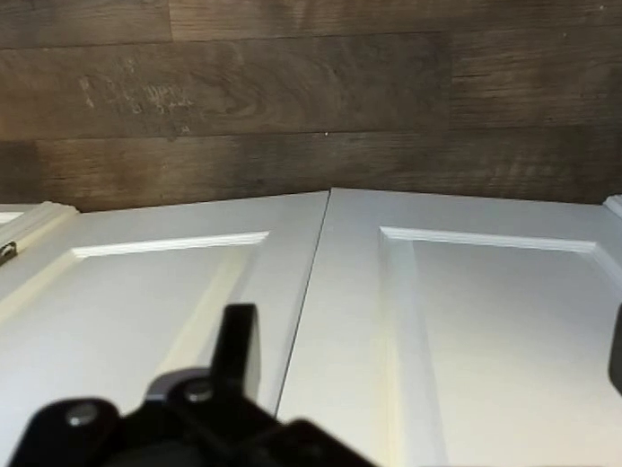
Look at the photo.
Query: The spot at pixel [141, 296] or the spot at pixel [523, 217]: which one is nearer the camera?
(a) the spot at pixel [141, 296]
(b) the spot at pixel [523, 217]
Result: a
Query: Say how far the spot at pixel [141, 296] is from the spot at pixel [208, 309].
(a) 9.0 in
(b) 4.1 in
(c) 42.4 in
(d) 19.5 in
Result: b
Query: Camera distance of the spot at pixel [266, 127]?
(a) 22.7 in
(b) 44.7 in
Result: b
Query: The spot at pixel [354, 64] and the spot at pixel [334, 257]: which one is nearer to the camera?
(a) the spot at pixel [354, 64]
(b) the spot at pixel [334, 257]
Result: b
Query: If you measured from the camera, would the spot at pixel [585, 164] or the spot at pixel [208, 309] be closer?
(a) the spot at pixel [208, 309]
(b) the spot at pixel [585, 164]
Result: a
